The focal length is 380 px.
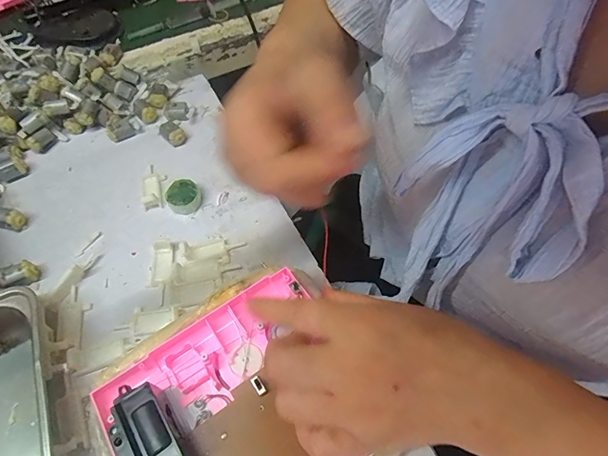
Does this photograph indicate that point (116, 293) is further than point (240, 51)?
No

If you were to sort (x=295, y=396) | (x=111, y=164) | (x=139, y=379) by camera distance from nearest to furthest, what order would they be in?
(x=295, y=396) < (x=139, y=379) < (x=111, y=164)

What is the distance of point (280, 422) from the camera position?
0.243 m

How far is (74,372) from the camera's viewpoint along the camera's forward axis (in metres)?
0.280

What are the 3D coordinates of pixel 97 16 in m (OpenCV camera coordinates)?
(-0.293, -0.299, 0.513)

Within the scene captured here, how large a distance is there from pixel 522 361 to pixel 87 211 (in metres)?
0.377

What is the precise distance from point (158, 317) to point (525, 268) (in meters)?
0.266

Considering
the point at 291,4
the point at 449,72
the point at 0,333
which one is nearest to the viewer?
the point at 449,72

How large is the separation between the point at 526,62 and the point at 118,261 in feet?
1.091

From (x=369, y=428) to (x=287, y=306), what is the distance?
3.03 inches

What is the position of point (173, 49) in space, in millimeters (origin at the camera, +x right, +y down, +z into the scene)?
(-170, -231, 479)

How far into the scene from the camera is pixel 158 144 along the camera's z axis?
41.7cm

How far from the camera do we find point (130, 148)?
41.2 cm

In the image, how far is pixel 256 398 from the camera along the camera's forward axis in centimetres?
24.9

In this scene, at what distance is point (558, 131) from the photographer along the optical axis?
0.608ft

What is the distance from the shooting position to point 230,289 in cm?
28.6

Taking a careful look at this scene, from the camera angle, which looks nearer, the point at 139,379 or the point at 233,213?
the point at 139,379

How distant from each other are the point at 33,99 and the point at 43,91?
0.57 inches

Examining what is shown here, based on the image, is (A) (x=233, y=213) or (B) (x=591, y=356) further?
(A) (x=233, y=213)

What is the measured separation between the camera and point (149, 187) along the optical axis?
1.250 ft

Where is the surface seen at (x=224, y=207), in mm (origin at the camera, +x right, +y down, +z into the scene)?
(-81, -21, 375)

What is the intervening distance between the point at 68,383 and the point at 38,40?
0.461 m

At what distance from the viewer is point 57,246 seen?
13.51 inches
